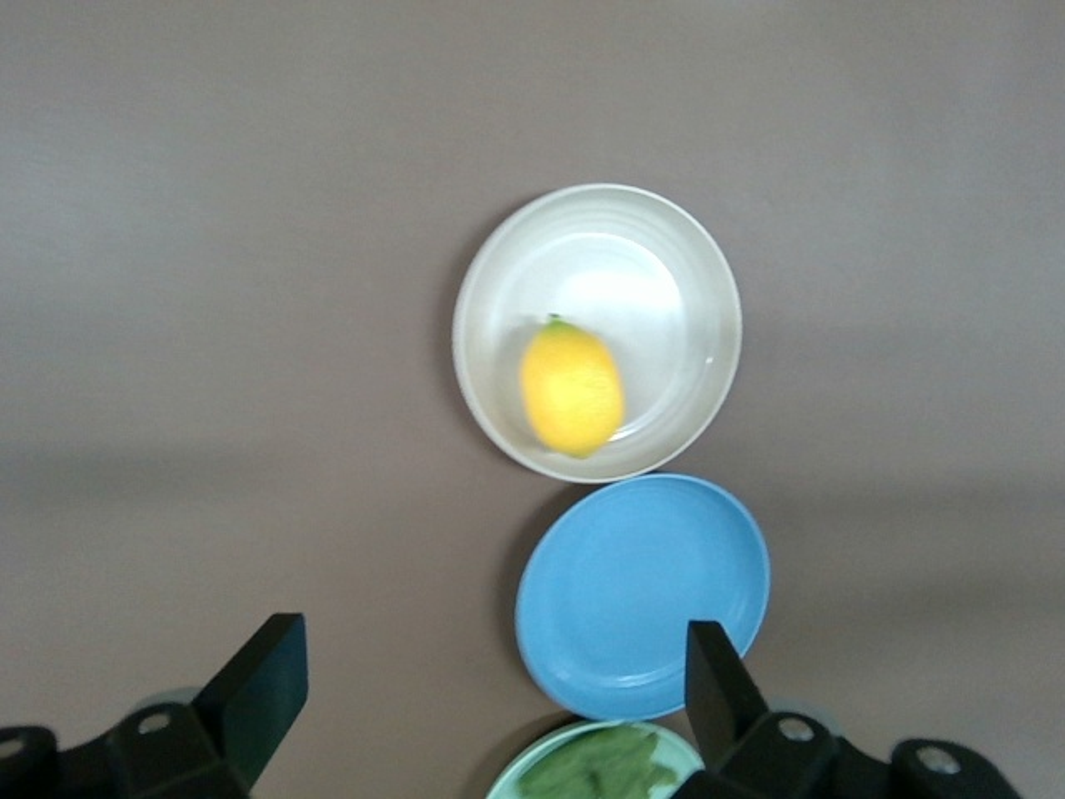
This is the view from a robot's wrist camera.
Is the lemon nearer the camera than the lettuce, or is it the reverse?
The lemon, by the look of it.

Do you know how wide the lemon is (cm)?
Approximately 7.6 centimeters.

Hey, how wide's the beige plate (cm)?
Around 19.9 centimeters across.

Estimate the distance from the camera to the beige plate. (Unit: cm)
It's 44.3 centimeters away.

